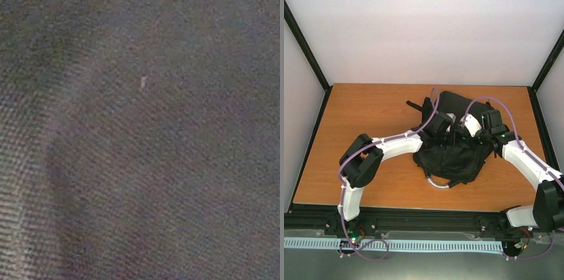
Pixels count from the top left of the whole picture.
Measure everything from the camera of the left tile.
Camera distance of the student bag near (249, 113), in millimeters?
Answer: About 218 millimeters.
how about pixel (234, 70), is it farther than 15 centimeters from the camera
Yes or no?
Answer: Yes.
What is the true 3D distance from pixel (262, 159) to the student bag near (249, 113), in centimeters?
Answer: Close to 1.9 centimeters.
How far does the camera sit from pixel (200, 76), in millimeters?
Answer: 210 millimeters or so.
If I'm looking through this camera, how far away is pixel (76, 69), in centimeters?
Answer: 16.8 centimeters, roughly.
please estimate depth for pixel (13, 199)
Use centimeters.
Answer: The camera is 9.8 centimeters from pixel (13, 199).
